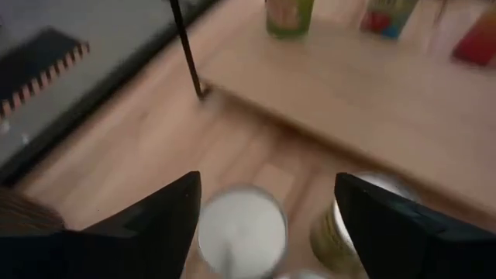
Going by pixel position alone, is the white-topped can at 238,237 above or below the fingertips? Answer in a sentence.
In the photo, the white-topped can at 238,237 is below the fingertips.
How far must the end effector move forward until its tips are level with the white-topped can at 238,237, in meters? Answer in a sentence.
The remaining forward travel before the fingers are even with the white-topped can at 238,237 is 0.045 m.
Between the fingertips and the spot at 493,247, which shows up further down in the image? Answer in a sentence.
In the image, the spot at 493,247 appears further down.
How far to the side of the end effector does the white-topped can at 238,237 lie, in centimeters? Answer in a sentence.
Measured left/right from the fingertips, the white-topped can at 238,237 sits 1.8 cm left.
